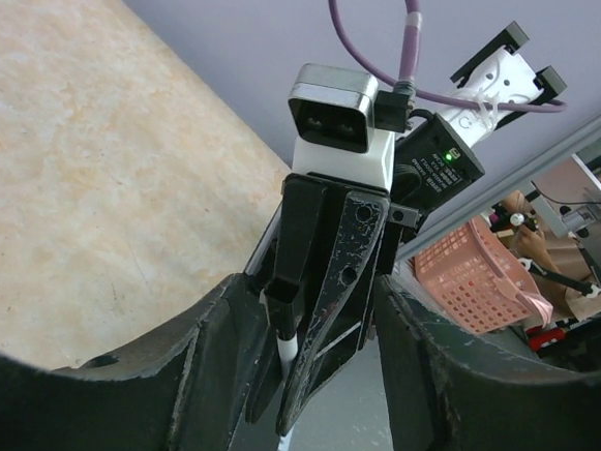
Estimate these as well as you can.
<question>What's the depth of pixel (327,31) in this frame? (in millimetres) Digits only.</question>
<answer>718</answer>
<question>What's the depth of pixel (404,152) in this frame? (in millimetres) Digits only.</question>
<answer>279</answer>
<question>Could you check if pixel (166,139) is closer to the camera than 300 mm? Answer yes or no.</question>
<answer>No.</answer>
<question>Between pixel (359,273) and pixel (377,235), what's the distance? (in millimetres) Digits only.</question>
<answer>22</answer>
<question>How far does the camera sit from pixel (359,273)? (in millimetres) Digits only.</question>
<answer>206</answer>
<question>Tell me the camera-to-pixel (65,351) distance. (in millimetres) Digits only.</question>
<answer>319</answer>
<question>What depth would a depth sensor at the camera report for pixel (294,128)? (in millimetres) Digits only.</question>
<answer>820</answer>
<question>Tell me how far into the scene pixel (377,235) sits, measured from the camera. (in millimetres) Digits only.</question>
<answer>208</answer>
